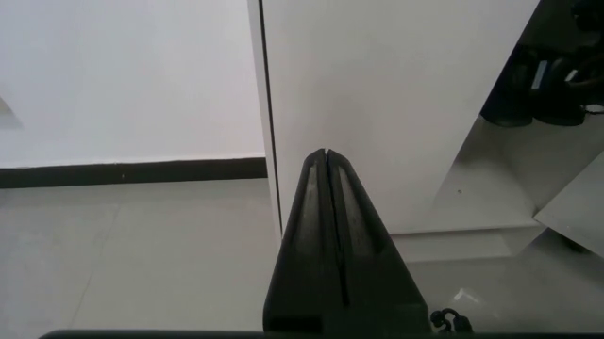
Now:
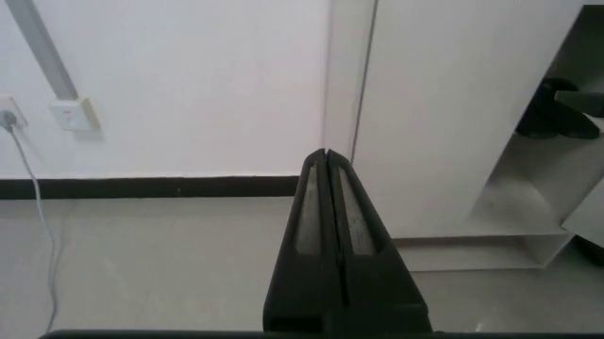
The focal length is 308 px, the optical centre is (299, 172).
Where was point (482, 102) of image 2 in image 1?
[425, 85]
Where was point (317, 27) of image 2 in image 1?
out of view
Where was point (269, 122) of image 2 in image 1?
[204, 101]
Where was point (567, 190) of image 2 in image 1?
[545, 179]
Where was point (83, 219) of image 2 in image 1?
[17, 211]
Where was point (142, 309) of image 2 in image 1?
[74, 311]
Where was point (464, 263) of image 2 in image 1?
[430, 252]
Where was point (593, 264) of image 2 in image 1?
[573, 250]
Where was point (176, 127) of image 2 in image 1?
[99, 109]
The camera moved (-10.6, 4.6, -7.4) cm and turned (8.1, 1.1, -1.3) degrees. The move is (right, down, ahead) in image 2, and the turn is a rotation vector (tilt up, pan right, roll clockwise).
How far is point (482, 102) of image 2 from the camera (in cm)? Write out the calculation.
Same point in image 1: (425, 85)
Lens distortion: small
Without the rotation = (425, 85) rotated by (-8.1, -1.1, 1.3) degrees = (416, 134)
Parallax in x = 416 - 482 = -66 px
Pixels from centre = 416 - 299 = 117 px
Depth = (focal length * move right - pixels from centre * move ahead) / parallax = (308 * (-10.6) - 117 * (-7.4)) / (-66) = (-3264.8 - (-865.8)) / (-66) = -2399 / (-66) = 36.3 cm
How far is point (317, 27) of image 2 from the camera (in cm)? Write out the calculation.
Same point in image 1: out of view, so can't triangulate
Depth ~ 49.3 cm
